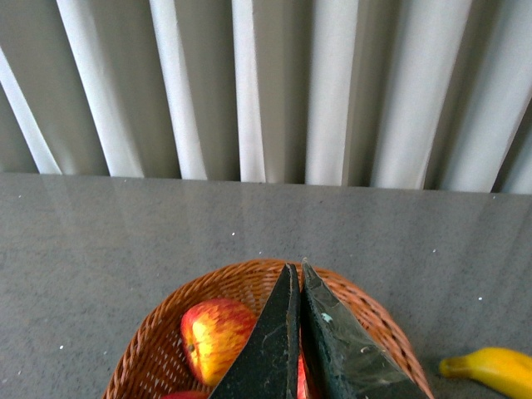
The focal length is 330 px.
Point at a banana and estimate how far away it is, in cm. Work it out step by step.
Pixel: (503, 369)
Endpoints: (484, 384), (496, 347)
Size in the image = sqrt((496 - 484)**2 + (384 - 347)**2) = 39 px
Physical size ~ 3.4 cm
Depth = focal length * physical size / size in the image = 330 * 3.4 / 39 = 28.8 cm
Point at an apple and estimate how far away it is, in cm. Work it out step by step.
Pixel: (217, 326)
Endpoints: (189, 365), (234, 300)
Size in the image = sqrt((234 - 189)**2 + (365 - 300)**2) = 79 px
Physical size ~ 6.3 cm
Depth = focal length * physical size / size in the image = 330 * 6.3 / 79 = 26.3 cm
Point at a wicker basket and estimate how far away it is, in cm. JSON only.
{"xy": [152, 369], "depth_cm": 26.9}
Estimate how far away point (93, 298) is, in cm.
40.1
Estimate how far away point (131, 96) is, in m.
0.563
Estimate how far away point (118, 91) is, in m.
0.543
